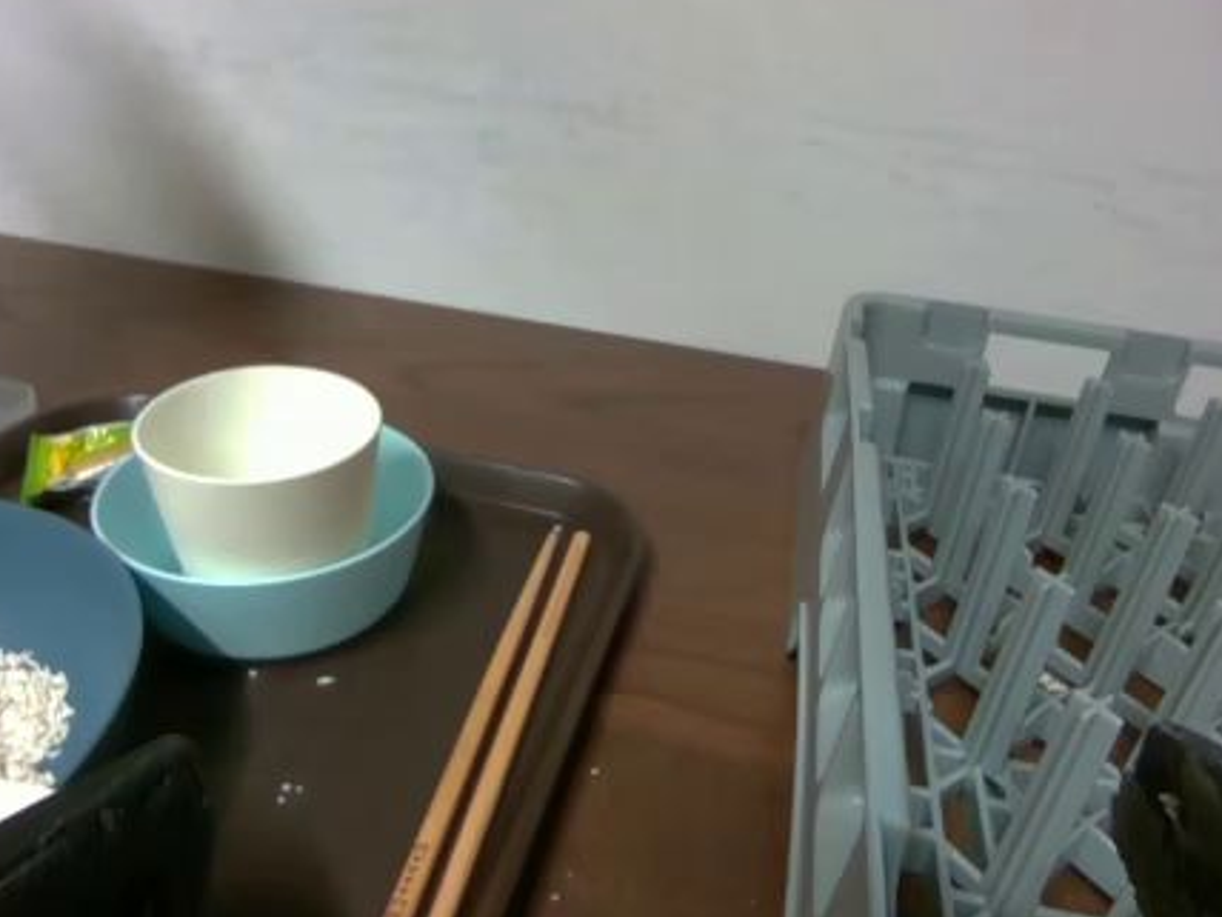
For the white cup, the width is 2.6 in.
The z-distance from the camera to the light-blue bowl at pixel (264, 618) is 11.9 in.
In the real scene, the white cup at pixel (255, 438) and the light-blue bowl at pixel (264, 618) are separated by 2.6 in, point to point.
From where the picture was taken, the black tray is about 12.1 in away.
